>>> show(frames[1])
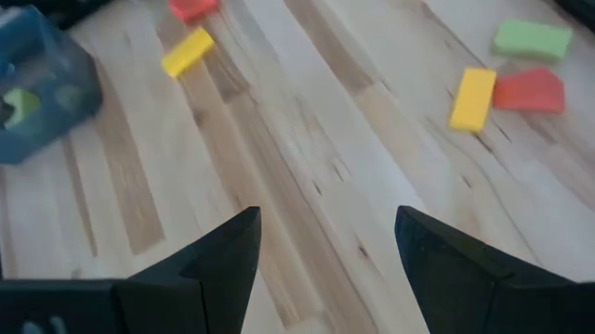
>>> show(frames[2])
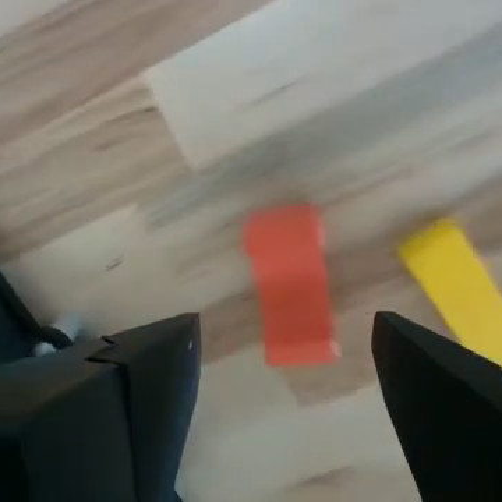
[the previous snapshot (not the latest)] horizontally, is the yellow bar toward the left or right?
right
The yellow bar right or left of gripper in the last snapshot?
right
